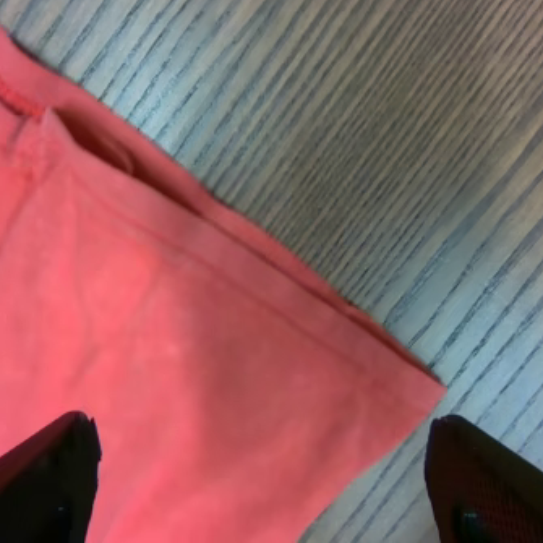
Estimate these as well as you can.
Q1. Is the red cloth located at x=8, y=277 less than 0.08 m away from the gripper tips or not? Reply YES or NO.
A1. NO.

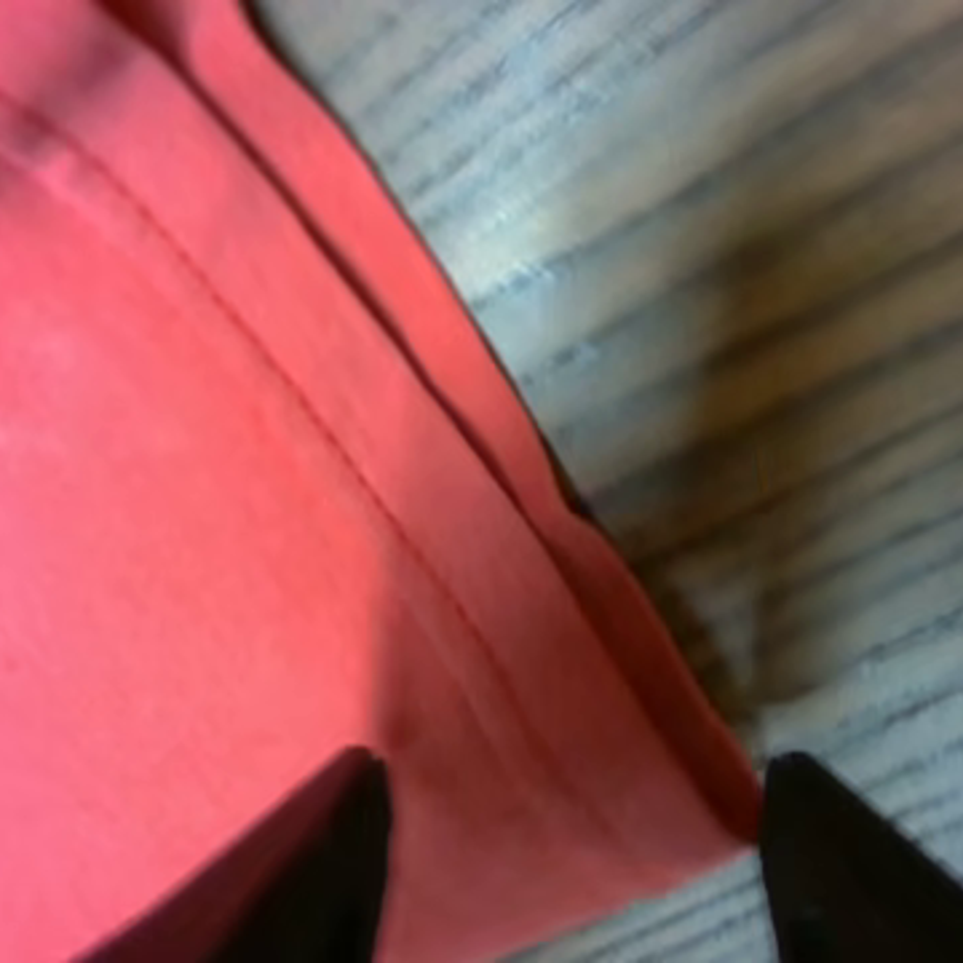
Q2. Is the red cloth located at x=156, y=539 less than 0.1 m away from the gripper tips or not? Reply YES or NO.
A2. YES.

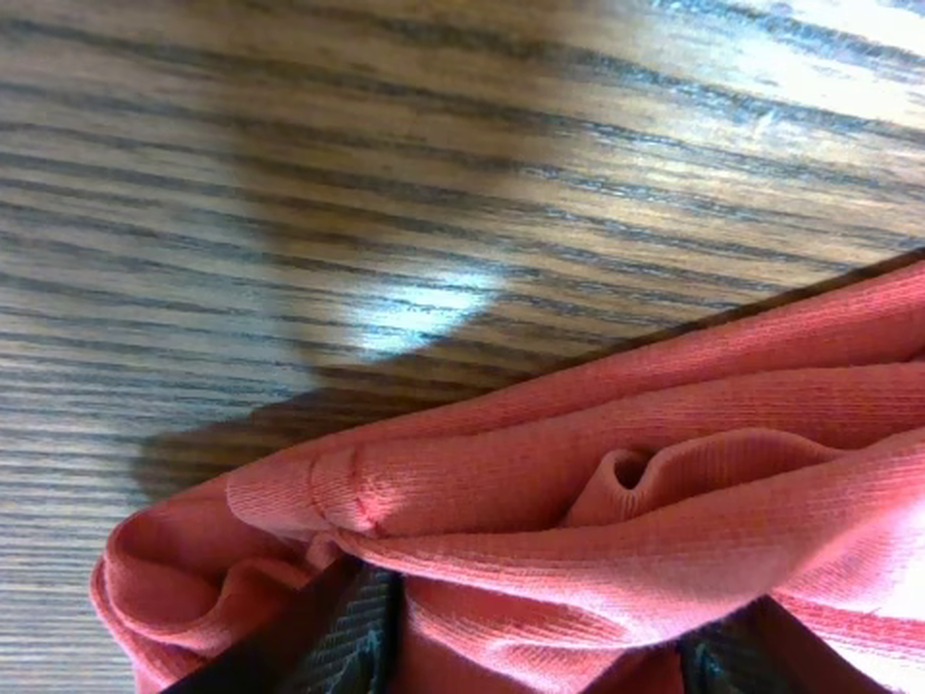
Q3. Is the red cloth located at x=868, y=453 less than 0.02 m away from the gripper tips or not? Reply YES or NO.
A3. NO.

